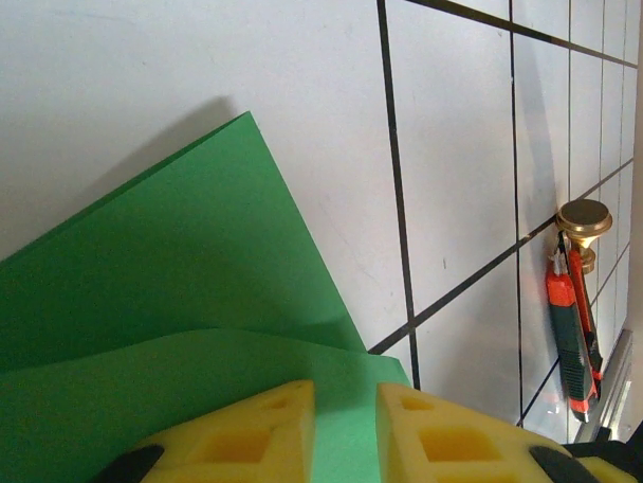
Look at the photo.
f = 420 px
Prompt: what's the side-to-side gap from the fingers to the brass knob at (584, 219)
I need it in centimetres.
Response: 14.0 cm to the right, approximately.

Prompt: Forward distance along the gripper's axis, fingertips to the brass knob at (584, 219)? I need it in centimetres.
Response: 15.4 cm along the approach axis.

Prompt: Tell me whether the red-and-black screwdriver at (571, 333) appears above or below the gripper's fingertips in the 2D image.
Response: The red-and-black screwdriver at (571, 333) appears above the gripper's fingertips in the 2D image.

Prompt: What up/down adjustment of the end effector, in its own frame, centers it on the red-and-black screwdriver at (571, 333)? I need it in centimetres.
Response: Move 8.9 cm down.

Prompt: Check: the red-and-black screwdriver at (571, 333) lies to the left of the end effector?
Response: no

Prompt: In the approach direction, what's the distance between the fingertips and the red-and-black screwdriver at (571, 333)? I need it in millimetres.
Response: Approx. 142 mm.

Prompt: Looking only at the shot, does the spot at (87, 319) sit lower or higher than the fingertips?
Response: The spot at (87, 319) is higher in the shot.

